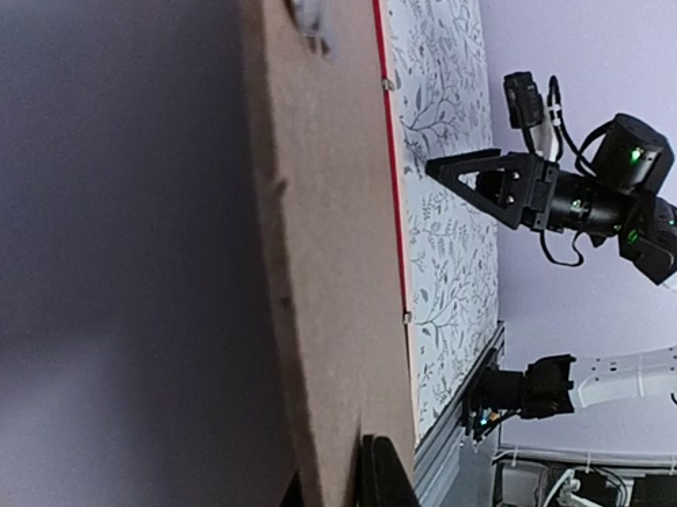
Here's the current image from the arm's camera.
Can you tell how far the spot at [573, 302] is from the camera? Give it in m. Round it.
Estimated at 0.78 metres.

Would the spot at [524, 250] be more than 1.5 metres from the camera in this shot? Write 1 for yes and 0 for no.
0

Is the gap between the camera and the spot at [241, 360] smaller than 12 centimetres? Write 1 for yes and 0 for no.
0

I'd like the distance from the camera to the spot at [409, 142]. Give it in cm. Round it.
Approximately 41 centimetres.

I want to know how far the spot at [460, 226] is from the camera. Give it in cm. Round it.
56 centimetres or so.

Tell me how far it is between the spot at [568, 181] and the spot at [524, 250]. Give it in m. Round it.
Close to 0.43 metres.

